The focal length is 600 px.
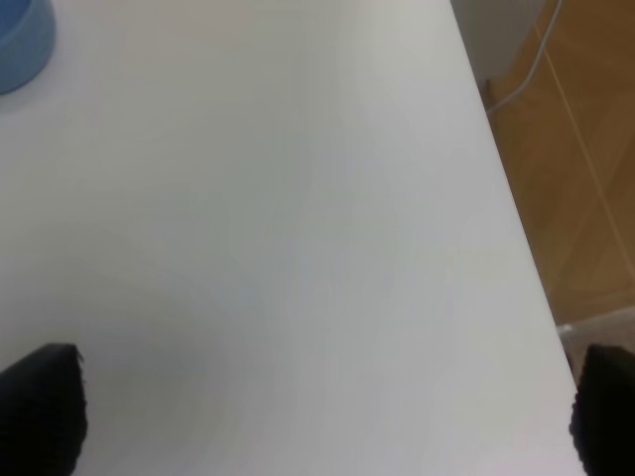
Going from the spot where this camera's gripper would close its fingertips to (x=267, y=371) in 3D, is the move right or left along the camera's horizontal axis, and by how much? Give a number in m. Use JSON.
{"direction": "left", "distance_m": 0.036}

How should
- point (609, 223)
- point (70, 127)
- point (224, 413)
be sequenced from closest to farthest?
1. point (224, 413)
2. point (70, 127)
3. point (609, 223)

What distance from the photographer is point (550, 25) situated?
1.521 metres

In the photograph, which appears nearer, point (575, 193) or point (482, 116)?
point (482, 116)

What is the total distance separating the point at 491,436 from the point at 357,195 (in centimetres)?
18.4

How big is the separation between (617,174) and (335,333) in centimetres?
112.3

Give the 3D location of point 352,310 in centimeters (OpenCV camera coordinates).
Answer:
(2.2, 4.9, 40.9)

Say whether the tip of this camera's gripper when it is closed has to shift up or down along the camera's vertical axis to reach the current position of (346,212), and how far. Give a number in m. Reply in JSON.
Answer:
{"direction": "up", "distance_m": 0.049}

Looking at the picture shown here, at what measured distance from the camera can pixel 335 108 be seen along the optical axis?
1.518 ft

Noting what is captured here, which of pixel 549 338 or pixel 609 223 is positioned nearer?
pixel 549 338

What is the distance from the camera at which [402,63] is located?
0.479 metres

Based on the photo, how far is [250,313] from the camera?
15.98 inches

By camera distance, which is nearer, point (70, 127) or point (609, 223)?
point (70, 127)

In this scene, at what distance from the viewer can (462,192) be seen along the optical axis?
0.443 meters

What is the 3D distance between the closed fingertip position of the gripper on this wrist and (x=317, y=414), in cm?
27.8

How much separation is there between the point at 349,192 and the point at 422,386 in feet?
0.473

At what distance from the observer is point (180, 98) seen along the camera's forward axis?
0.460 metres

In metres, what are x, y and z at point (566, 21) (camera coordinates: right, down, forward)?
(0.594, -0.526, 1.474)

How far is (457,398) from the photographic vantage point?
15.44 inches

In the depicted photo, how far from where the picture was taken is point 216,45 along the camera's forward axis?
477 mm

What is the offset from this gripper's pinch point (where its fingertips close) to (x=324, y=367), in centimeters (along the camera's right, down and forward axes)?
(0.1, 5.4, 27.5)

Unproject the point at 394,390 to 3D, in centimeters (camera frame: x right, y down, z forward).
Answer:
(4.8, 9.8, 39.2)

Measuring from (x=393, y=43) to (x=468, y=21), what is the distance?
0.787 metres

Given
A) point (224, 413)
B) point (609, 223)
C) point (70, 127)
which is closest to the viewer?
point (224, 413)

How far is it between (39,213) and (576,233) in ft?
3.978

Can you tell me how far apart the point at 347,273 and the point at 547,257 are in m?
1.105

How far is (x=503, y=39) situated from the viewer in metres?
1.280
